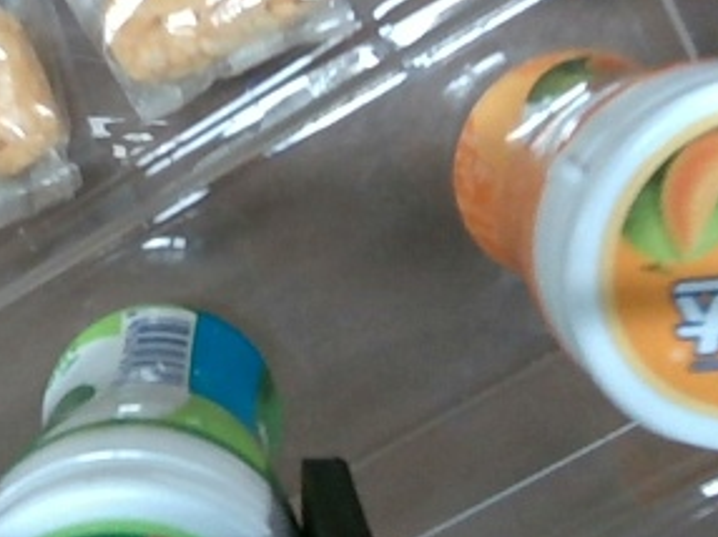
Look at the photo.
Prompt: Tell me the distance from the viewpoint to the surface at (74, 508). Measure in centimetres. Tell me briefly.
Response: Looks like 12.9 centimetres.

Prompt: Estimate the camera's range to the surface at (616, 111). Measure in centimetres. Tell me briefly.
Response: It's about 15.1 centimetres away.

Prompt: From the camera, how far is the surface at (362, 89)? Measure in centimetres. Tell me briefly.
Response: It's about 29.5 centimetres away.

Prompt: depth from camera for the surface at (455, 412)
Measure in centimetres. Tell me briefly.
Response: The depth is 32.6 centimetres.

